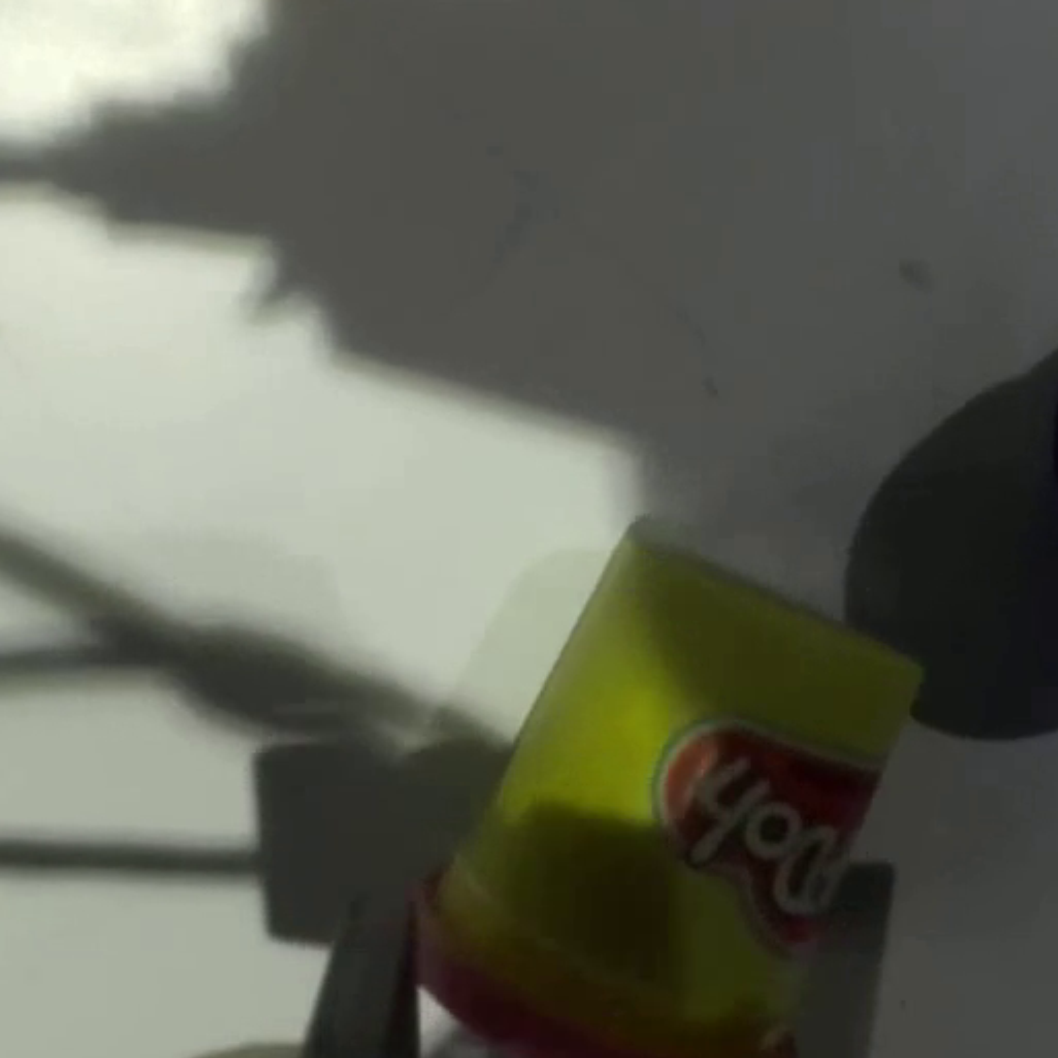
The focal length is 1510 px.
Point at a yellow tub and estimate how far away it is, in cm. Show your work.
Location: (663, 830)
Opposite edges: (507, 761), (831, 915)
Apparent size = sqrt((831 - 507)^2 + (915 - 761)^2) = 359 px
Physical size ≈ 4.0 cm
Depth = focal length * physical size / apparent size = 1510 * 4.0 / 359 = 16.8 cm
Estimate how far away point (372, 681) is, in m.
0.197
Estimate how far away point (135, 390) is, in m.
0.180
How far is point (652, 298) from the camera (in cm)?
18.2
